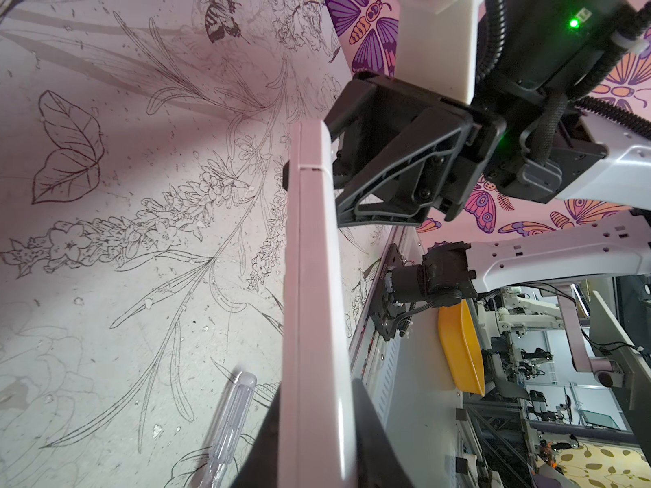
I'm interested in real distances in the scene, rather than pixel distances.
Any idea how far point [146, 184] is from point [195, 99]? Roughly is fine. As the crow flies, point [146, 184] to point [195, 99] is 96 mm.
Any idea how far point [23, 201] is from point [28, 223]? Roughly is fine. As the crow flies, point [23, 201] to point [28, 223] is 11 mm.
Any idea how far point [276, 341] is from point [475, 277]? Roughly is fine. As the crow flies, point [276, 341] to point [475, 277] is 306 mm.
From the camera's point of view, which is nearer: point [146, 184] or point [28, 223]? Comparing point [146, 184] and point [28, 223], the smaller distance from the camera belongs to point [28, 223].
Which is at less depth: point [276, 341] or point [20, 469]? Weighing point [276, 341] against point [20, 469] for camera distance, the nearer is point [20, 469].
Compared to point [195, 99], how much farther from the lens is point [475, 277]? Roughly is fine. From the camera, point [475, 277] is more distant than point [195, 99] by 165 mm.
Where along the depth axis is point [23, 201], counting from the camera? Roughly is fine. The z-distance from the camera to point [23, 201] is 142 mm.
